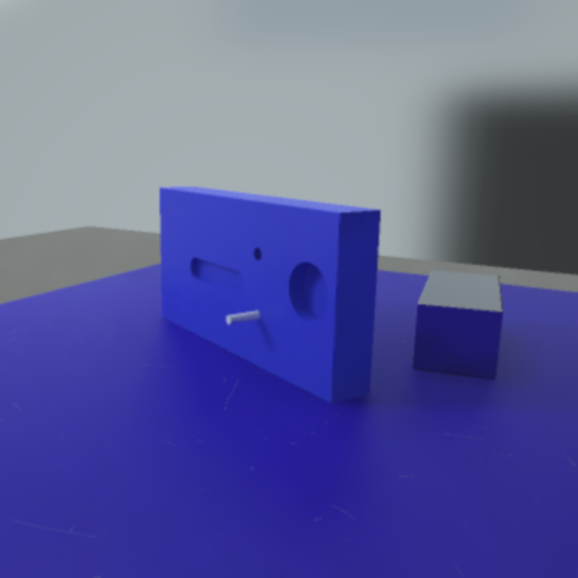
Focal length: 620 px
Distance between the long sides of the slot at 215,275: 0.6 inches
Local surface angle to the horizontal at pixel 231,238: 90°
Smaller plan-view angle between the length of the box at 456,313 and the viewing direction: 16°
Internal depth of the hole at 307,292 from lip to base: 0.4 inches
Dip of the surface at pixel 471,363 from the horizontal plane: 90°
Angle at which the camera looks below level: 13°
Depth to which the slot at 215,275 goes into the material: 0.2 inches
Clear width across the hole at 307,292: 1.2 inches
